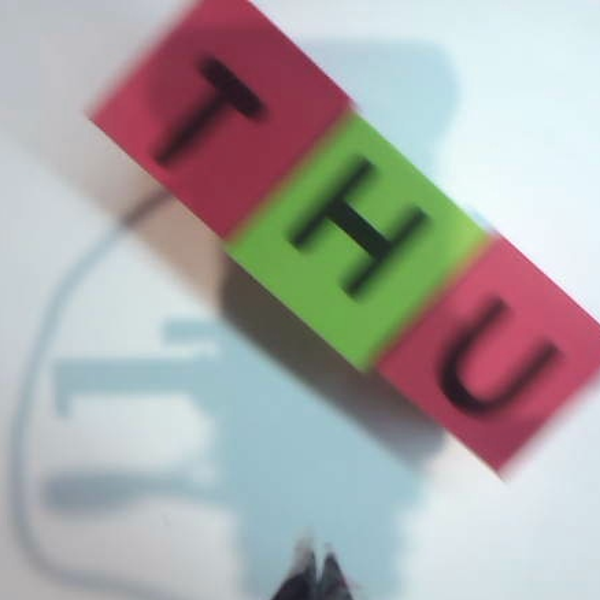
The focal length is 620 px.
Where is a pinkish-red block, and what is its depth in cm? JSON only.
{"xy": [218, 113], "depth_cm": 16.3}
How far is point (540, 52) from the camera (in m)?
0.21
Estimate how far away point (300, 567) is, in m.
0.23
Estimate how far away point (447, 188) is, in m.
0.22
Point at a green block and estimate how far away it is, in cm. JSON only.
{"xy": [358, 263], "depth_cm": 16.8}
